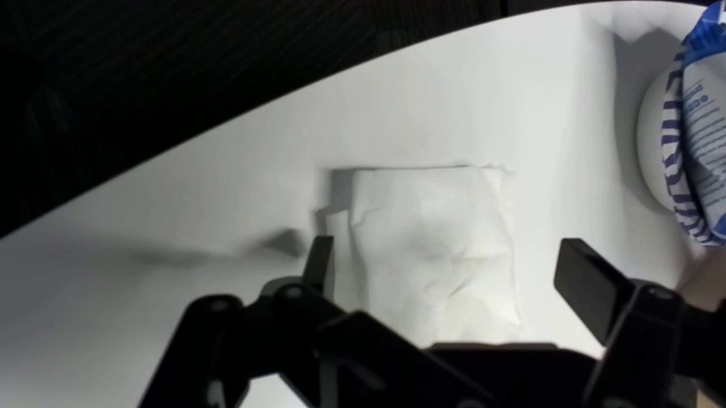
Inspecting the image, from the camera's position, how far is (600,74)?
26.8 centimetres

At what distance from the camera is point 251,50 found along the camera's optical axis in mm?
866

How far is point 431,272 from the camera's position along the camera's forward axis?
195mm

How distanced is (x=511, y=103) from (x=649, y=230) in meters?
0.160

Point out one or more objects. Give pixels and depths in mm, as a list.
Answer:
- white napkin [425, 250]: 193 mm

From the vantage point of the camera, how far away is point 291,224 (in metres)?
0.165

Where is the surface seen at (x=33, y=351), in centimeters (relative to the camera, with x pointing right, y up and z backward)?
(-10.0, -4.4, -12.6)

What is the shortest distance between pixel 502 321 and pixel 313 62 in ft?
2.735

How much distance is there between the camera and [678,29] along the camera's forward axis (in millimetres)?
314

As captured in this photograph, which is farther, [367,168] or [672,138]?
[672,138]

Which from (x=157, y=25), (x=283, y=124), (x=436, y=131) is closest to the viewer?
(x=283, y=124)

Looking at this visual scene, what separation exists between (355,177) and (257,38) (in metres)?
0.804

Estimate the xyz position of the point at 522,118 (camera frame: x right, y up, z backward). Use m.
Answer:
(0.087, 0.049, -0.232)

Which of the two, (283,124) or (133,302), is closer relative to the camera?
(133,302)

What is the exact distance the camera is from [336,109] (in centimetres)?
17.4

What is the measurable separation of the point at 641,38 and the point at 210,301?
32.9 cm

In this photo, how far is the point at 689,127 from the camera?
240 millimetres

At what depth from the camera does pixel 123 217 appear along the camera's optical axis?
0.137m
